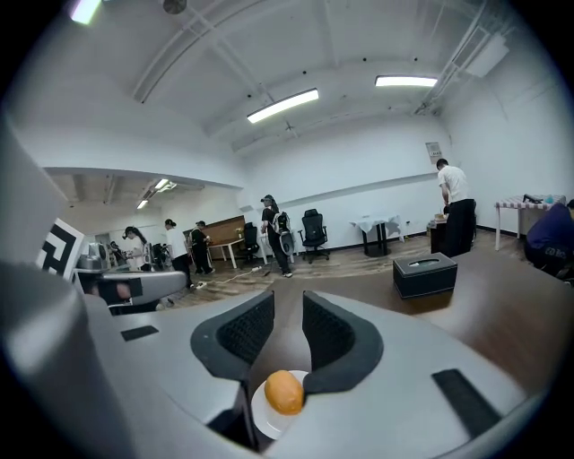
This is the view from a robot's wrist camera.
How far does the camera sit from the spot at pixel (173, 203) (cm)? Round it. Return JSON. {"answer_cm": 544}
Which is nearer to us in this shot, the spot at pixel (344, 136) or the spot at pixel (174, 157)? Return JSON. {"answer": "spot at pixel (174, 157)"}
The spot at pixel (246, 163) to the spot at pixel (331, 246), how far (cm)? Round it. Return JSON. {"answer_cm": 349}
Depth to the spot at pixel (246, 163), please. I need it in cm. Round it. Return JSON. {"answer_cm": 388}
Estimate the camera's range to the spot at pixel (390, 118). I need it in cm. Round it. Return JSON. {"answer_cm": 242}
